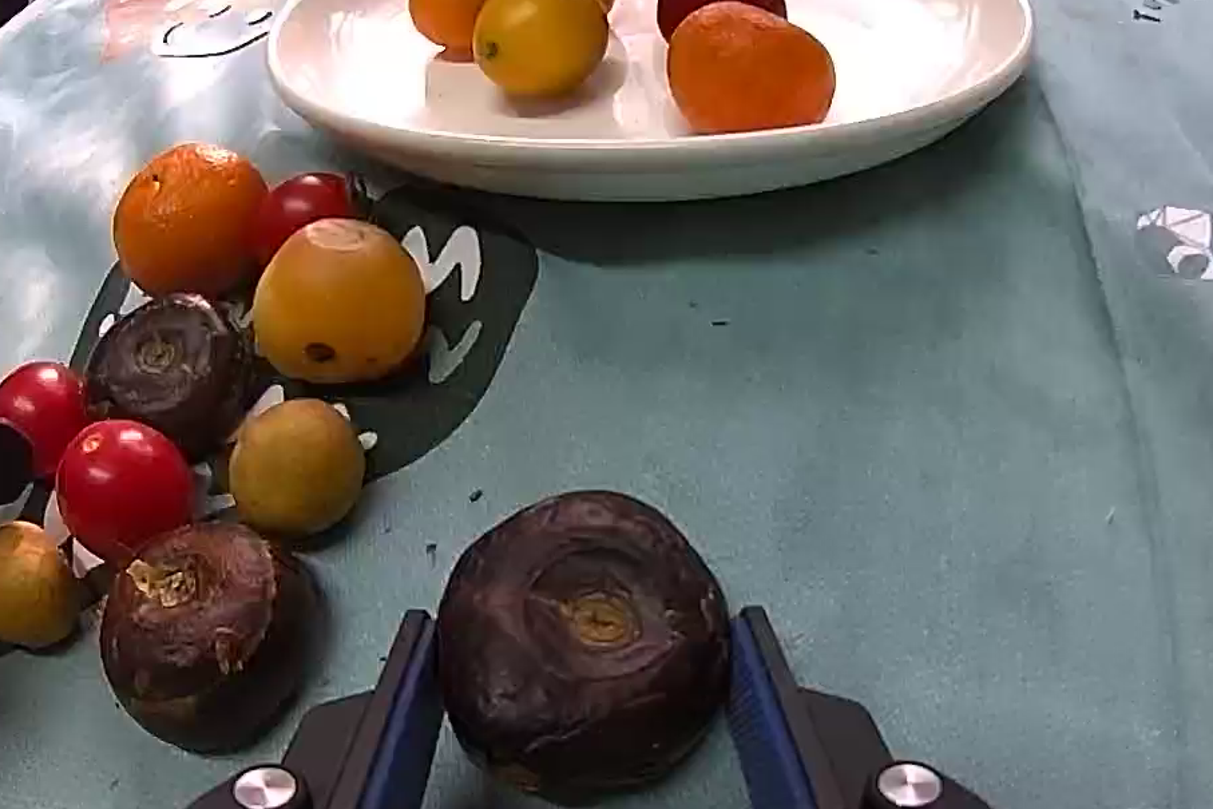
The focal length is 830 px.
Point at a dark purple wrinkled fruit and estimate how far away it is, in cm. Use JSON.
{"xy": [583, 622], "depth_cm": 11.2}
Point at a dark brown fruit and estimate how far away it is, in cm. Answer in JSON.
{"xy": [211, 615], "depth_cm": 12.5}
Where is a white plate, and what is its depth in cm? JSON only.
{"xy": [924, 24], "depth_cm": 24.7}
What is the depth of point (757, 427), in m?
0.16
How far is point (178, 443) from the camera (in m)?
0.17
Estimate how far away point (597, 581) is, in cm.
11.6
